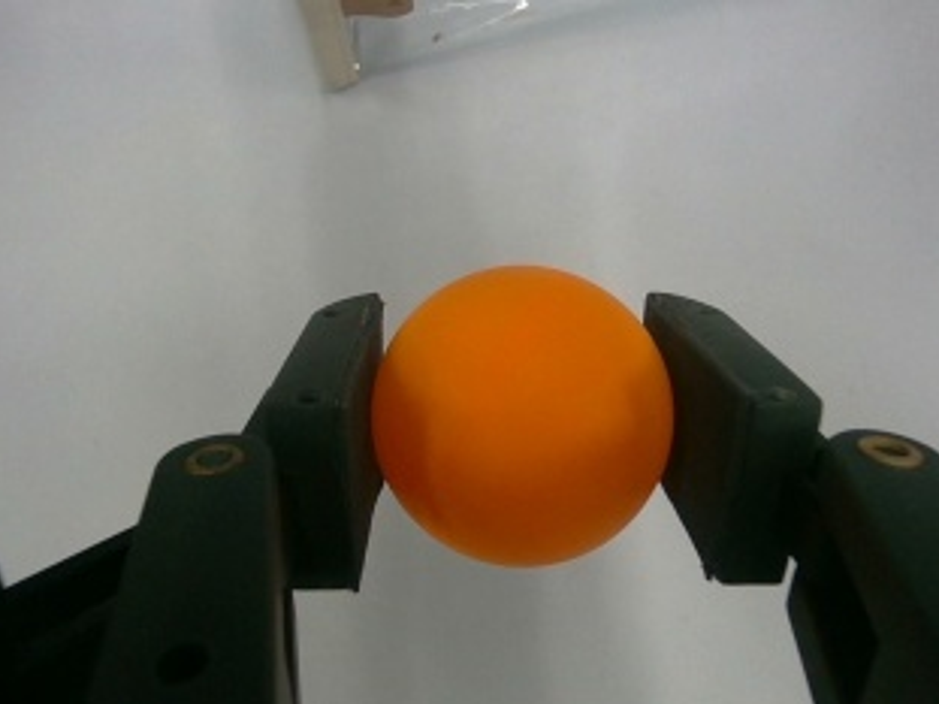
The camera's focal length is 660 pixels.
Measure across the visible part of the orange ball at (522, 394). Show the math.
Real size ~ 4.1 cm
Edges: (522, 267), (522, 563)
Apparent size = 563 - 267 = 296 px
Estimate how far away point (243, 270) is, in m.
0.195
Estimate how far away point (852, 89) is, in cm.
17.2
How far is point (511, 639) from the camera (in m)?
0.182
